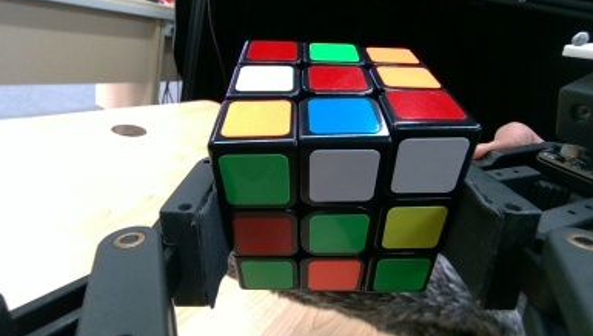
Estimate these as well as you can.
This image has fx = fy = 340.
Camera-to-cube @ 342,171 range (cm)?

7.6 cm from the camera.

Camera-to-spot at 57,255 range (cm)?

26.3 cm from the camera.

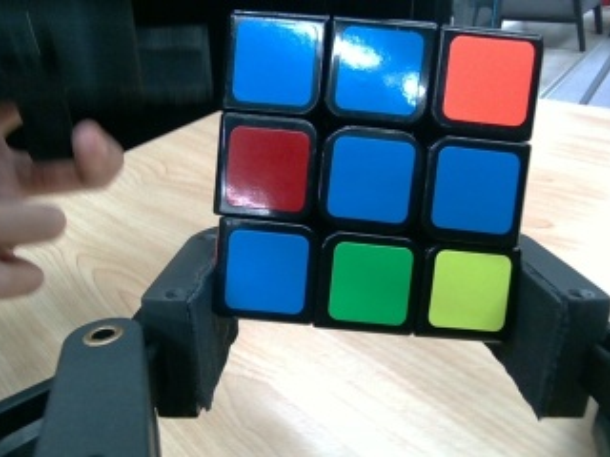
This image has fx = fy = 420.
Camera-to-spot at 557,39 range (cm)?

283.7 cm from the camera.

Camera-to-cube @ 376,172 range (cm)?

7.7 cm from the camera.

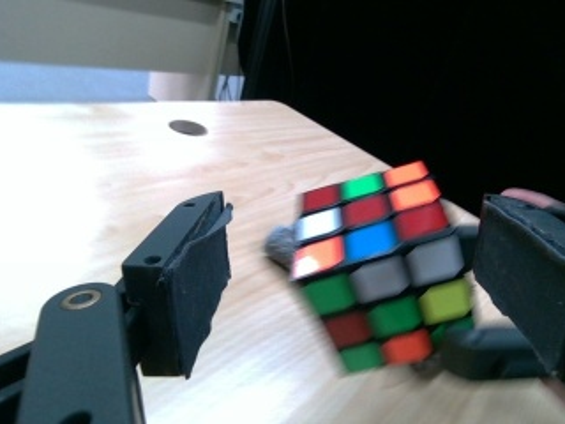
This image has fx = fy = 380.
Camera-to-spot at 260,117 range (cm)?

62.3 cm from the camera.

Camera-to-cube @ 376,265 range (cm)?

13.5 cm from the camera.

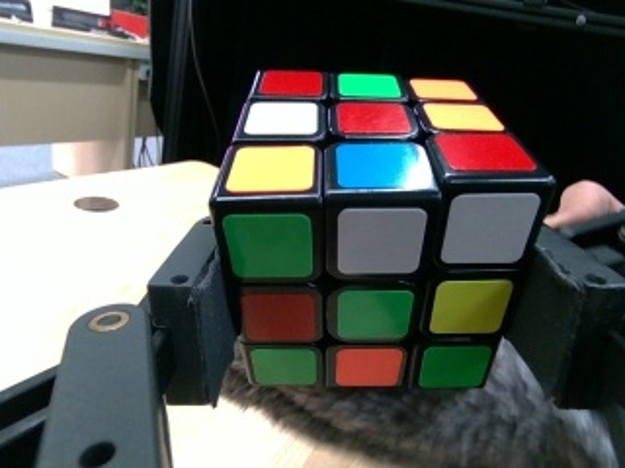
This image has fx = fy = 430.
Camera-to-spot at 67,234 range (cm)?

42.7 cm from the camera.

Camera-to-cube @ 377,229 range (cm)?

7.6 cm from the camera.

